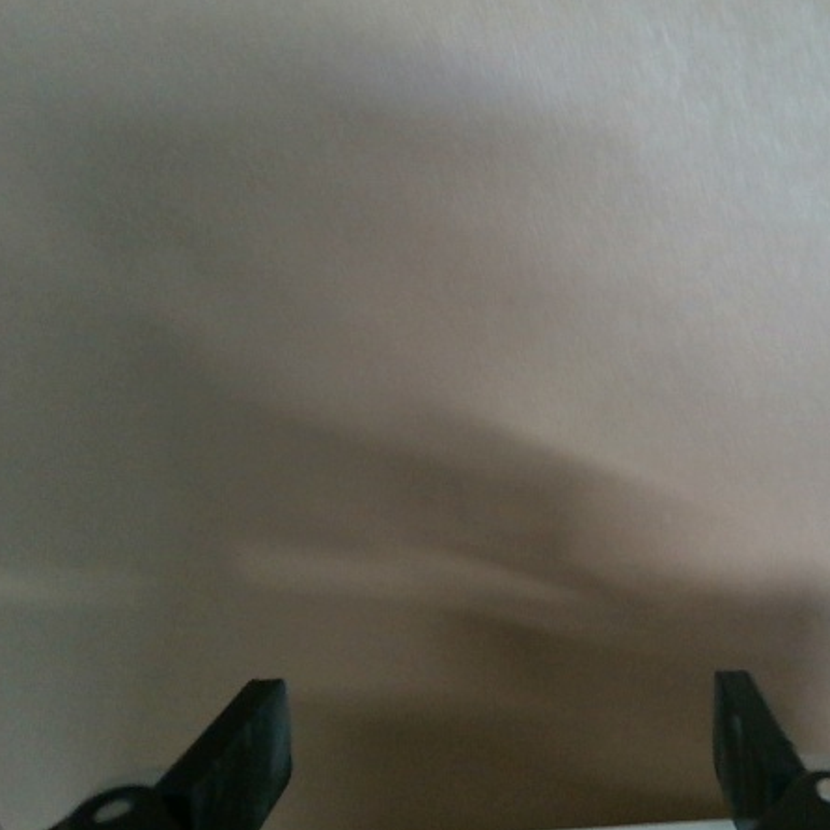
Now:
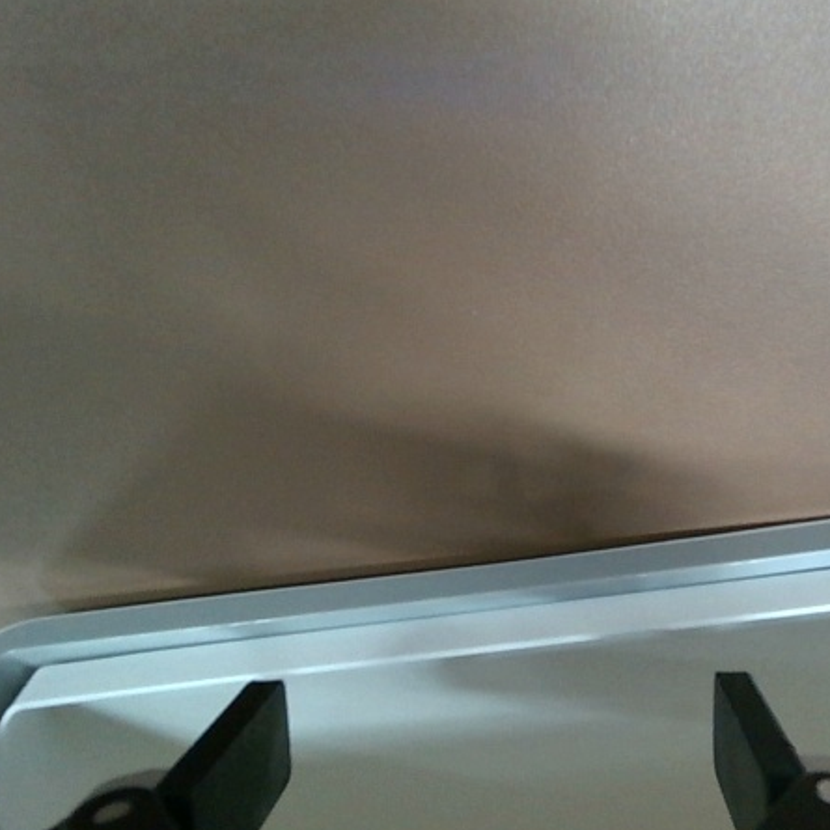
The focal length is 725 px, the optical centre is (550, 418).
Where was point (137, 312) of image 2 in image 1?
hidden
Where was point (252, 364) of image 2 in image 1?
[350, 723]
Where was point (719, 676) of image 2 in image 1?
on the gripper
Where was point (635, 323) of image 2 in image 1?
[620, 711]
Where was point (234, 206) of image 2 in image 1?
[362, 636]
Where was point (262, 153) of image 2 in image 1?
[388, 610]
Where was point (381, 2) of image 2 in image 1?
[482, 543]
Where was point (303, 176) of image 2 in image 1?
[412, 623]
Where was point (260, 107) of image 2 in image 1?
[393, 587]
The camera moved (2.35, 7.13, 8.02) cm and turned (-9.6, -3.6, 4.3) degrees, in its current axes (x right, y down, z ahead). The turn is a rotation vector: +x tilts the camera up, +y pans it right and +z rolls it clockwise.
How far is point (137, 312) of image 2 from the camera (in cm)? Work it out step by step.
In image 1: hidden, so can't triangulate
Depth by eye ~ 15.0 cm
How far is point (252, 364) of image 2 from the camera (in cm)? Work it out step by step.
In image 1: (350, 723)
Lens distortion: small
Corrected for the turn = (350, 723) rotated by (9.6, 3.6, -4.3) degrees = (425, 596)
Shift in y = 596 - 364 = 232 px
Pixels from centre = 596 - 418 = 178 px
Depth = (focal length * move down - pixels from centre * move ahead) / shift = (725 * 7.13 - 178 * 8.02) / 232 = (5169.25 - 1427.56) / 232 = 3741.69 / 232 = 16.1 cm
